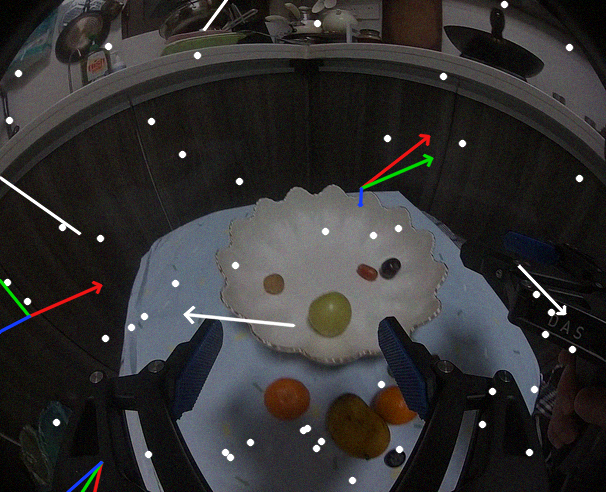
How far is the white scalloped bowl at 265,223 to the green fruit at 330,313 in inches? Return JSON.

{"answer_in": 6.9}

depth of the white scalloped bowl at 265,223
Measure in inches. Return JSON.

{"answer_in": 13.6}

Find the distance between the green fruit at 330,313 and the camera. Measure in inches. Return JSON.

{"answer_in": 9.3}

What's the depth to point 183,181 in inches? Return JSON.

{"answer_in": 16.7}

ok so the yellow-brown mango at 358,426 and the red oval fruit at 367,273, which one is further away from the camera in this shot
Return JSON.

{"answer": "red oval fruit"}

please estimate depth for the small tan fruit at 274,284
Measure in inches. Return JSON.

{"answer_in": 11.4}

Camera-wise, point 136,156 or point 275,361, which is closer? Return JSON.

{"answer": "point 275,361"}

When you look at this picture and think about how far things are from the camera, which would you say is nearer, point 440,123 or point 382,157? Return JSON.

{"answer": "point 440,123"}

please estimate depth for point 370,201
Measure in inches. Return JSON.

{"answer_in": 14.0}

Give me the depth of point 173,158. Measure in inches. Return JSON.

{"answer_in": 14.9}

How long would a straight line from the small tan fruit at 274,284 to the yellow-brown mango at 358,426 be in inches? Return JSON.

{"answer_in": 7.6}

